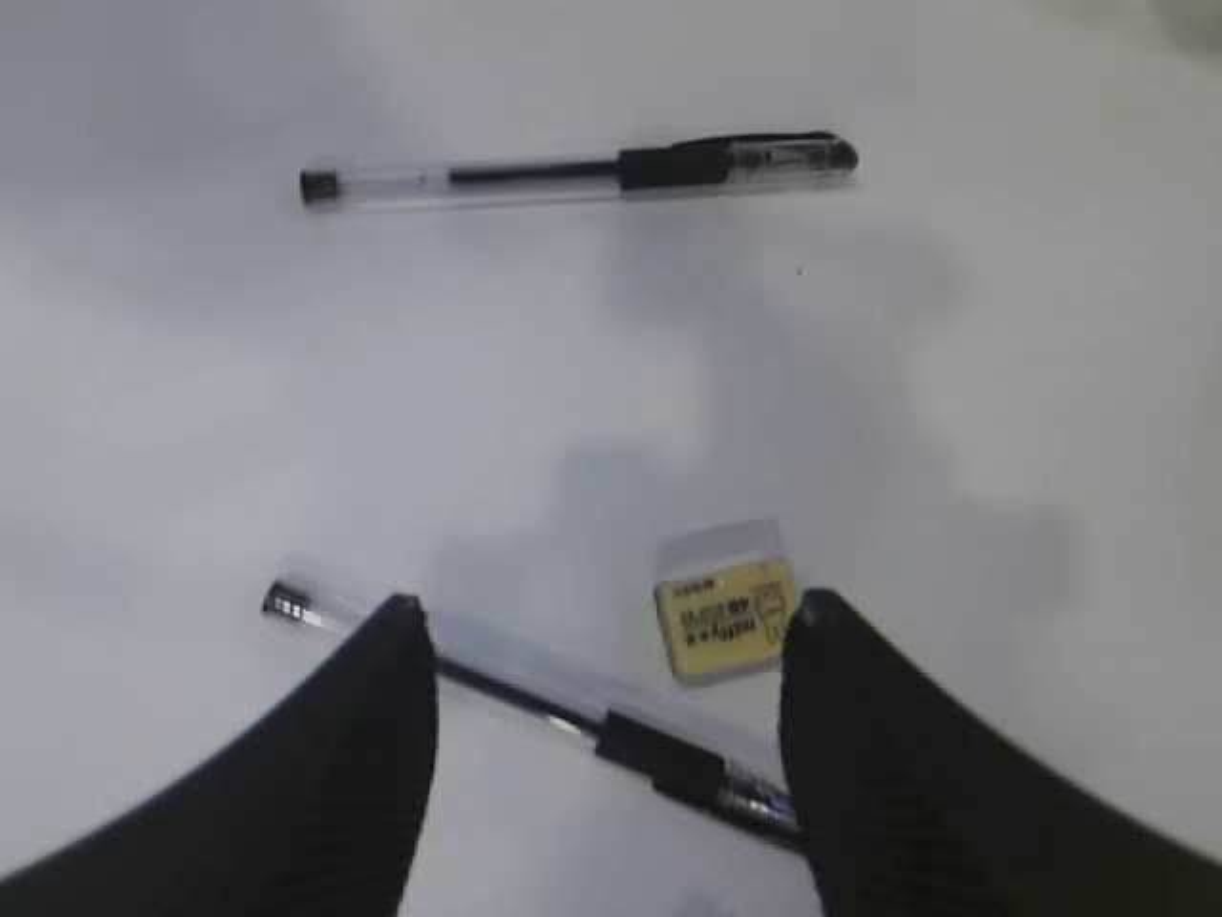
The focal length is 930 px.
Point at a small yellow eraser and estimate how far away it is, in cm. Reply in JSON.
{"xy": [722, 619], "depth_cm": 22.5}
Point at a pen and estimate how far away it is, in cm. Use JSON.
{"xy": [736, 161], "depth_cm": 26.1}
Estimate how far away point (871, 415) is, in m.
0.26
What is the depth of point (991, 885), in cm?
6.2
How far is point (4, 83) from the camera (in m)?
0.24
